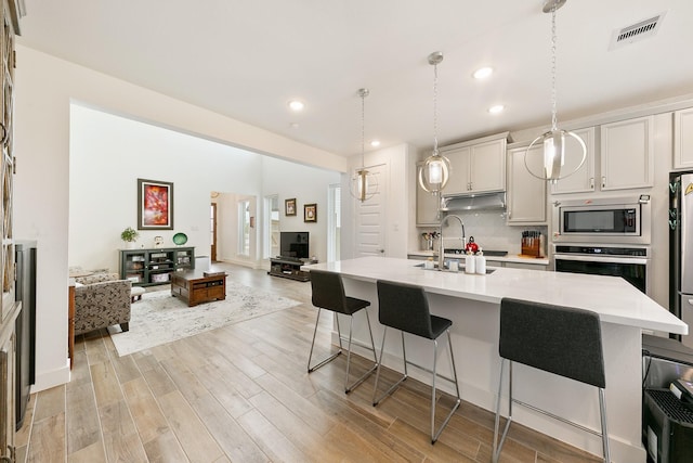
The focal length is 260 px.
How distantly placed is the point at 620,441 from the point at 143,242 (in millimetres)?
7696

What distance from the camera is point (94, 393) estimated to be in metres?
2.04

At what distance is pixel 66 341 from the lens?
7.13ft

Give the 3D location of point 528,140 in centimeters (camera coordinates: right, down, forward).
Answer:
(246, -122, 355)

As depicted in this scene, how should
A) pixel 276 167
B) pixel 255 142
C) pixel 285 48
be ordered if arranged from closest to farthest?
pixel 285 48 → pixel 255 142 → pixel 276 167

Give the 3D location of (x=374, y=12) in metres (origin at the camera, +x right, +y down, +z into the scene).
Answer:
(0.18, -1.41, 1.70)

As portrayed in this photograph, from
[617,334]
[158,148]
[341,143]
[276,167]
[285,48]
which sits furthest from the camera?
[276,167]

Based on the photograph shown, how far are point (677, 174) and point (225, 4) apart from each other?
13.6 feet

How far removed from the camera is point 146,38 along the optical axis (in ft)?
6.41

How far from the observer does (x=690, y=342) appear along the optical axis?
92.1 inches

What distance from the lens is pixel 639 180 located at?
2.70 meters

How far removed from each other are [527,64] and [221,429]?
3553 millimetres

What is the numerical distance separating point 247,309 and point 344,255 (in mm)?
1980

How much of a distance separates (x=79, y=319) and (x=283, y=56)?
343 cm

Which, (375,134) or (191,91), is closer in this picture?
(191,91)

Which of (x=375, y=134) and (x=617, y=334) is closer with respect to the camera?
(x=617, y=334)

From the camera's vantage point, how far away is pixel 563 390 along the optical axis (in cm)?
155

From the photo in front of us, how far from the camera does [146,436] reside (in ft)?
5.33

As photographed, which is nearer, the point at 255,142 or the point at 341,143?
the point at 255,142

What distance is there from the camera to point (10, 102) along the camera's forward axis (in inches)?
49.8

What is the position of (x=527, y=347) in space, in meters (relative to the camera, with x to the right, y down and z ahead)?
(0.91, 0.58, 1.32)

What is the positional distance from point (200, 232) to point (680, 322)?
7813 millimetres

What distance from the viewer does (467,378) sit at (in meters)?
1.93
